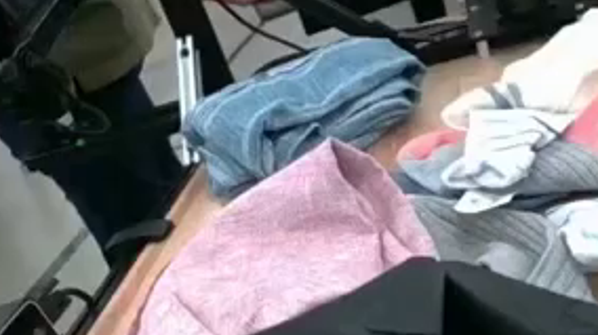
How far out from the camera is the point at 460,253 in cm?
39.4

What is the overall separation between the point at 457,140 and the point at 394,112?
3.76 inches

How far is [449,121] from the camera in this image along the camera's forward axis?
1.828 ft

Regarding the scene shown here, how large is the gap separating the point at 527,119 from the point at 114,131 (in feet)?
1.877

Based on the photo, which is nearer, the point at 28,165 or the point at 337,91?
the point at 337,91

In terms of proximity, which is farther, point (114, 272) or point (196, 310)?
point (114, 272)

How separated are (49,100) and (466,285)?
2.852 feet

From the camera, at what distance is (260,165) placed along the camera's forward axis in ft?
1.906

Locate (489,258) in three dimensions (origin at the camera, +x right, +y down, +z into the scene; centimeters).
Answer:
(10.6, 5.0, 37.1)

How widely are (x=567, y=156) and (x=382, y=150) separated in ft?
0.643

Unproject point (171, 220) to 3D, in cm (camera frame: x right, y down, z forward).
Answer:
(-10.9, 4.6, 61.6)

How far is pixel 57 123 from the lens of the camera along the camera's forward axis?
90.1 centimetres

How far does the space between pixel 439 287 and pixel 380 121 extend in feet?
1.754

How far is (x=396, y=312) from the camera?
0.072 meters

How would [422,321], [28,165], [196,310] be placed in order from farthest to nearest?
[28,165] > [196,310] > [422,321]

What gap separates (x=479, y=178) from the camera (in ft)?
1.399

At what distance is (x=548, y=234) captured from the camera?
14.49 inches

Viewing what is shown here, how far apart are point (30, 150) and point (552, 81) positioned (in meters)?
0.676

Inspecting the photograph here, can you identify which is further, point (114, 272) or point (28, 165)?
point (28, 165)

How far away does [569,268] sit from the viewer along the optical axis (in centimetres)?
33.3

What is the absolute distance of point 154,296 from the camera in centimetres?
38.8

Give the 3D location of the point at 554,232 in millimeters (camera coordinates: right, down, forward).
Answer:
(142, 36, 366)

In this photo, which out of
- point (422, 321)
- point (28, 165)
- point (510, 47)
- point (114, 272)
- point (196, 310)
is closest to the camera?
point (422, 321)
